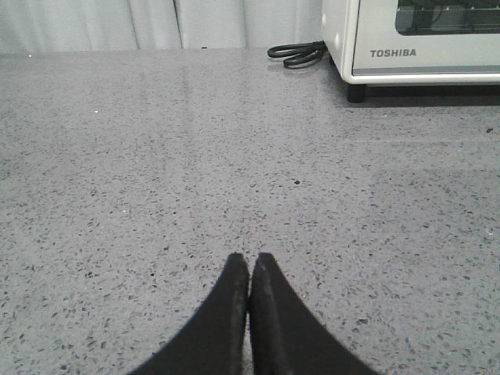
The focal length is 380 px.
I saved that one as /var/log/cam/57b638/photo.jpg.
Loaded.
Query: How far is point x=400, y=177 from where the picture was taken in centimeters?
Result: I'd say 26.8 centimetres.
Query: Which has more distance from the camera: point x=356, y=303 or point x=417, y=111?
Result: Point x=417, y=111 is more distant.
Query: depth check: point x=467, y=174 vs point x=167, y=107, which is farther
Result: Point x=167, y=107 lies farther out.
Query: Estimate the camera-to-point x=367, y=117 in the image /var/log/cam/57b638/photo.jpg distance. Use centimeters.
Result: It's roughly 35.9 centimetres from the lens.
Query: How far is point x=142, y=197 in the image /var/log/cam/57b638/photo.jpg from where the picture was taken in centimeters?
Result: About 25.9 centimetres.
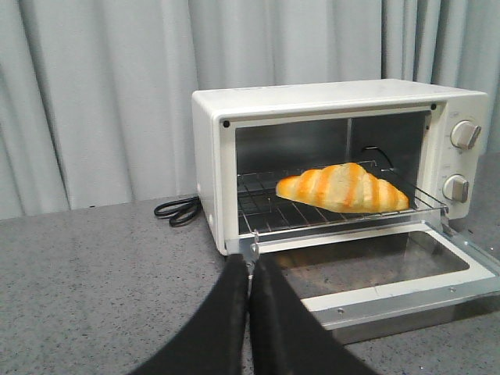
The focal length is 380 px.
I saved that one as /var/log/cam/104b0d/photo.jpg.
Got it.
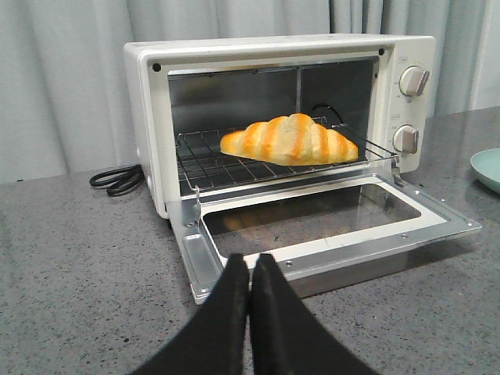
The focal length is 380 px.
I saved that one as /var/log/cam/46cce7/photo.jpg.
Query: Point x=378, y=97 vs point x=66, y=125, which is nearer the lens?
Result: Pretty sure it's point x=378, y=97.
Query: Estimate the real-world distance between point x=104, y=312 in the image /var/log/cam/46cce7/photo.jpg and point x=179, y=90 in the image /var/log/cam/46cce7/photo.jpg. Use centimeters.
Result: About 35.6 centimetres, straight-line.
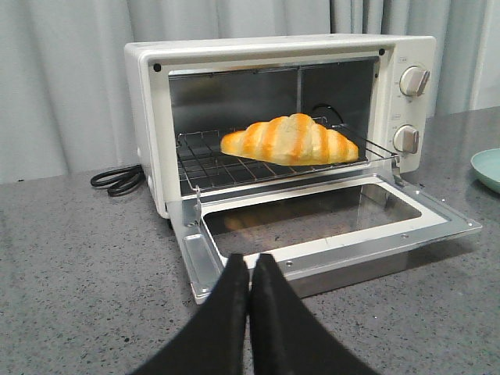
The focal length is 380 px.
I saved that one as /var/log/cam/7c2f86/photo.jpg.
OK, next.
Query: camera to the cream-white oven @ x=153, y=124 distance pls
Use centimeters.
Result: Somewhere near 38.7 centimetres.
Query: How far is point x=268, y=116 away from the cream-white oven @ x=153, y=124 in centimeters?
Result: Close to 29.7 centimetres.
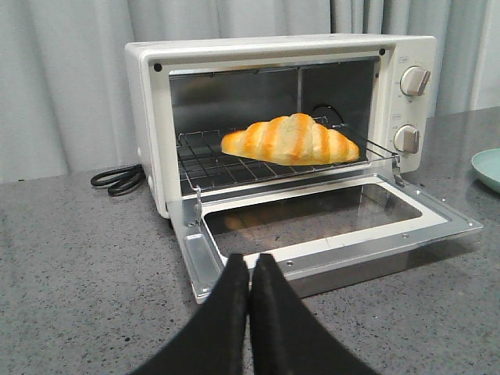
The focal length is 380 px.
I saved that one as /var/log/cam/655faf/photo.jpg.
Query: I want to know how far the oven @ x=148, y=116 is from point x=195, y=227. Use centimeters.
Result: I'd say 12.0 centimetres.
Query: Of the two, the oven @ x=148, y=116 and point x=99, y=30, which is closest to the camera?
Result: That would be the oven @ x=148, y=116.
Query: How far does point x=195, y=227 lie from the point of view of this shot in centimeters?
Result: Estimated at 37.8 centimetres.
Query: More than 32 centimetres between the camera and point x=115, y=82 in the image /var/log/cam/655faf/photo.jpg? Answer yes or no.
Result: yes
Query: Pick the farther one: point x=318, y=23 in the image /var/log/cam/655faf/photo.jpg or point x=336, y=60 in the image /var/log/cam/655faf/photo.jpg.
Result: Point x=318, y=23 in the image /var/log/cam/655faf/photo.jpg.
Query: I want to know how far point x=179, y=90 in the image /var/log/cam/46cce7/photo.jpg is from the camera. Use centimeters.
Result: About 58.8 centimetres from the camera.
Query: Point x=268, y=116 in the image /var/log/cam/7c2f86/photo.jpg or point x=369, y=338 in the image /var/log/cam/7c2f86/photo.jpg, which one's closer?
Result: Point x=369, y=338 in the image /var/log/cam/7c2f86/photo.jpg, it seems.
